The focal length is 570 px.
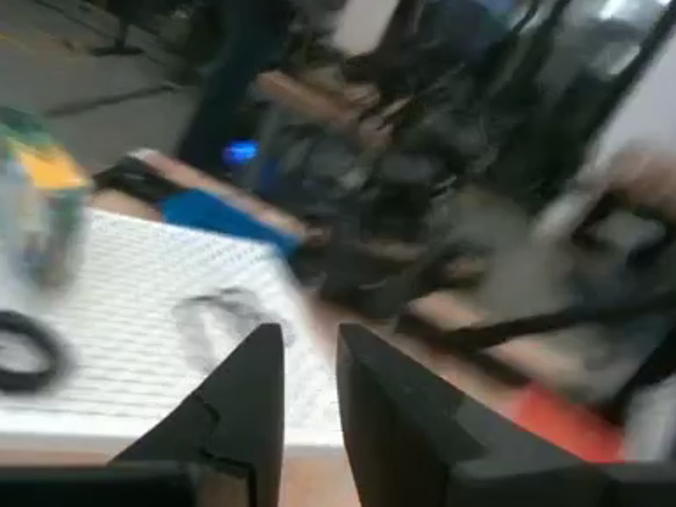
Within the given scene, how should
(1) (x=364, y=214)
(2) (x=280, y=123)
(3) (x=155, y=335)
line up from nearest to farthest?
(3) (x=155, y=335) → (1) (x=364, y=214) → (2) (x=280, y=123)

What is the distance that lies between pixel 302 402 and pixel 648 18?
16.157ft

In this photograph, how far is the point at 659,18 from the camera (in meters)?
4.339

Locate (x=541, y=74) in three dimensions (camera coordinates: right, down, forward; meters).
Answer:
(1.557, -1.389, 4.612)

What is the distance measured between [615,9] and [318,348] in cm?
482.7

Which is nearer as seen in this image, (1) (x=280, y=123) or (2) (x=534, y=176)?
(1) (x=280, y=123)

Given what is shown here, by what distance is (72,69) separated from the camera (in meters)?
3.790

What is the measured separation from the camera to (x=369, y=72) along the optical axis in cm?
210.1

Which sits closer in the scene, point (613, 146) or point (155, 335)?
point (155, 335)

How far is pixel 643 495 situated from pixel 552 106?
5.070 meters

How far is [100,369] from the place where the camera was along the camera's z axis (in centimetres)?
28.2

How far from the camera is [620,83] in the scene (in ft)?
14.847

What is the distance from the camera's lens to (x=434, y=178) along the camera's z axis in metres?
0.562

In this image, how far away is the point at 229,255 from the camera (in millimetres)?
447

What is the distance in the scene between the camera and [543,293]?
3764mm

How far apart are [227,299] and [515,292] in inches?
133.42

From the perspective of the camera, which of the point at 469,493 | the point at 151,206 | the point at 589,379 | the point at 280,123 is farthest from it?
the point at 280,123

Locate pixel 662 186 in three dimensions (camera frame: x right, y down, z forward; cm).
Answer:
(244.4, -50.9, 464.4)

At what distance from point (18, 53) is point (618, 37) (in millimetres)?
4309

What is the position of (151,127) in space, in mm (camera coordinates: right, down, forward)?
(-1190, -807, 3500)

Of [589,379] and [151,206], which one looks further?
[589,379]

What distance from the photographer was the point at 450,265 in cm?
57.7

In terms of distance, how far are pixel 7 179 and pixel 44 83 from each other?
362.7 cm
